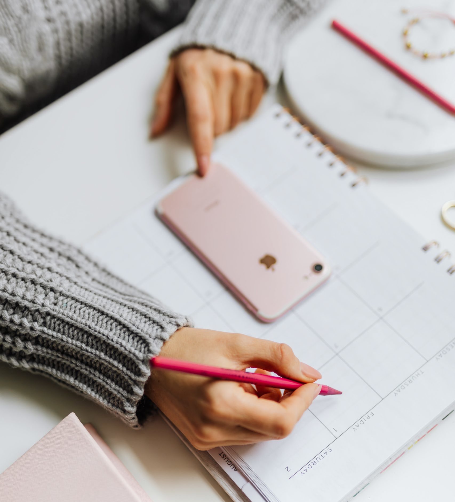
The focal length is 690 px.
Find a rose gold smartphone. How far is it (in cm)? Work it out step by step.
Position in the image: (244, 243)
Edge pixels: (179, 185), (305, 295)
Size in the image = sqrt((305 - 179)^2 + (295 - 185)^2) = 167 px
Physical size ≈ 12.9 cm
Distance = focal length * physical size / size in the image = 690 * 12.9 / 167 = 53.3 cm
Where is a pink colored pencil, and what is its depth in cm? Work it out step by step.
Position in the image: (234, 375)
Edge pixels: (150, 360), (341, 392)
Size in the image = sqrt((341 - 150)^2 + (392 - 360)^2) = 194 px
Physical size ≈ 12.4 cm
Distance = focal length * physical size / size in the image = 690 * 12.4 / 194 = 44.1 cm
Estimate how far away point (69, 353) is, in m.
0.48
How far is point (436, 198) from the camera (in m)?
0.54
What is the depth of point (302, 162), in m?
0.56
